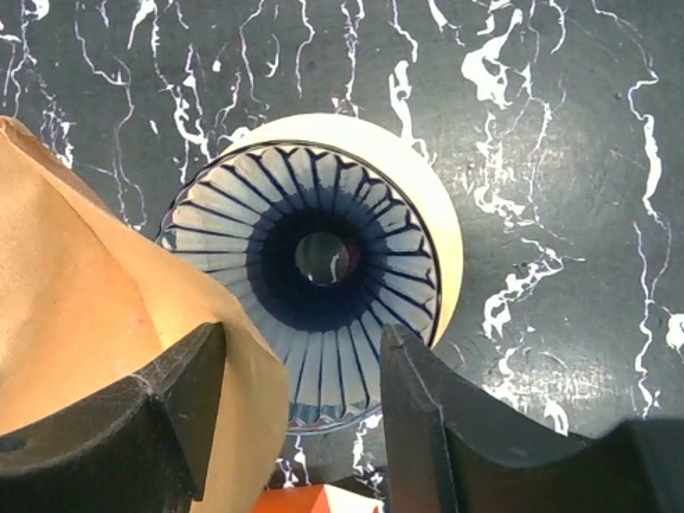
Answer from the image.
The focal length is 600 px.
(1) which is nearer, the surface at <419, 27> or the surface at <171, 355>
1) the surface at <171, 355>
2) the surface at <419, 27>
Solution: 1
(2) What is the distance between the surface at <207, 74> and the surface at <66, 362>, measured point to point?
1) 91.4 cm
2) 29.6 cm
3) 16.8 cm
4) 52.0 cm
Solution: 2
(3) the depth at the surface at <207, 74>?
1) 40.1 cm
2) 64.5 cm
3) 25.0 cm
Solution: 1
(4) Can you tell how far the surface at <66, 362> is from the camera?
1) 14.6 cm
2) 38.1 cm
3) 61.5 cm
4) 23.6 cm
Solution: 1
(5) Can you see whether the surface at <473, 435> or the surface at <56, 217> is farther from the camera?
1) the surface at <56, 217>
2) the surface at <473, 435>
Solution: 1
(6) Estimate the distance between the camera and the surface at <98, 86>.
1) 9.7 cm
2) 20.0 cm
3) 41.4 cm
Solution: 3
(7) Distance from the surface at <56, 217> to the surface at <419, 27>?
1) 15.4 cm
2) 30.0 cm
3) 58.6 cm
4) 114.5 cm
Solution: 2
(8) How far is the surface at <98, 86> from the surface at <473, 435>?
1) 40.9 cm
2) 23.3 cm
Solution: 1
